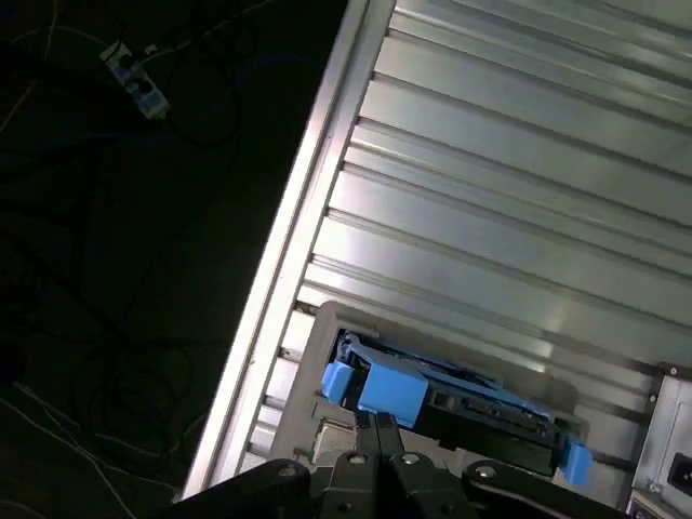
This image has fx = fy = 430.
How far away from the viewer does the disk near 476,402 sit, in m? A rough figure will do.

0.19 m.

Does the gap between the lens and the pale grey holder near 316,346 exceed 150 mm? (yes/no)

Yes.

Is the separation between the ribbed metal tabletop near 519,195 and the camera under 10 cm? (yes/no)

No.

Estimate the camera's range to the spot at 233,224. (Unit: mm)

1176 mm.

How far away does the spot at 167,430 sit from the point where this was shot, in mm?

1157 mm.

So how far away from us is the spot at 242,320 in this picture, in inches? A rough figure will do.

14 in.

